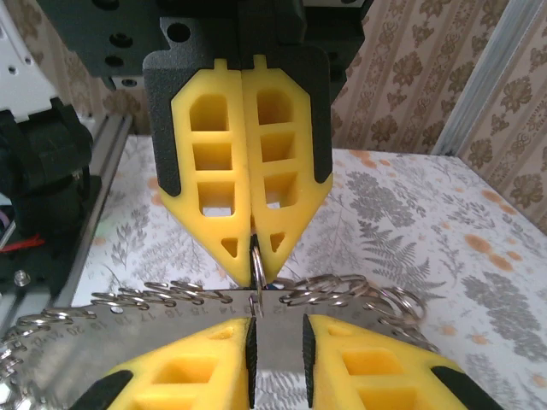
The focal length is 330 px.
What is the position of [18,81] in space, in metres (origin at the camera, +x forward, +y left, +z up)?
(0.290, 0.226, 0.108)

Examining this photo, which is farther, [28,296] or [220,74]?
[28,296]

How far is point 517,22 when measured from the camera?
650mm

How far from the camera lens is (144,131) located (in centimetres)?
67.9

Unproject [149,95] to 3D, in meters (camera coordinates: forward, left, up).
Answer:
(0.089, 0.034, 0.029)

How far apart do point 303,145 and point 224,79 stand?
0.096 ft

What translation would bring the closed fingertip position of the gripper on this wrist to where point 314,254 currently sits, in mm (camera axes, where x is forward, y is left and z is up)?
(346, -50, -29)

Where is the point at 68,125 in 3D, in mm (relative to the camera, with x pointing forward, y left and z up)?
(325, 204, 78)

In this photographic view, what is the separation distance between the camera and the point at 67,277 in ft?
1.147

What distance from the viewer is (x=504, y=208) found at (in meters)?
0.613

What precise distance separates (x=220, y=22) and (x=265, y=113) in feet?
0.092

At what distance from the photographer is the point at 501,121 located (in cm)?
70.2

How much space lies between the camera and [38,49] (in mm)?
556

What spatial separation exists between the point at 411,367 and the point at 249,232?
0.054 metres

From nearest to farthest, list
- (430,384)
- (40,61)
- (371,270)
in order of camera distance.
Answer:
(430,384), (371,270), (40,61)

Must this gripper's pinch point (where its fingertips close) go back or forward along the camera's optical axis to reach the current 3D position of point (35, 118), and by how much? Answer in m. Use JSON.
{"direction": "forward", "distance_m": 0.212}

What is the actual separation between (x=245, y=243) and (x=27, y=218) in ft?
1.188

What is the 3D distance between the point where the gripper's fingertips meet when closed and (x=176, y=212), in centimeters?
4.4

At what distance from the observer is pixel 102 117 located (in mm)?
633

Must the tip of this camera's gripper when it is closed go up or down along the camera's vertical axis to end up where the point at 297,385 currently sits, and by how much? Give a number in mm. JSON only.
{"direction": "down", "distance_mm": 130}

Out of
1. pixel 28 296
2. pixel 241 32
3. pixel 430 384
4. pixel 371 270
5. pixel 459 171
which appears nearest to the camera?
pixel 430 384

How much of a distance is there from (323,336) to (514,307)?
18.35 inches

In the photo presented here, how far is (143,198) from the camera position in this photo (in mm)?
470

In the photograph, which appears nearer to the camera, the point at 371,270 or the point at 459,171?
the point at 371,270

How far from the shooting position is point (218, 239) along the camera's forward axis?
0.318 feet

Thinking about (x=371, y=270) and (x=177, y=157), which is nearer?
(x=177, y=157)

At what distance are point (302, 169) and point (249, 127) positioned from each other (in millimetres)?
20
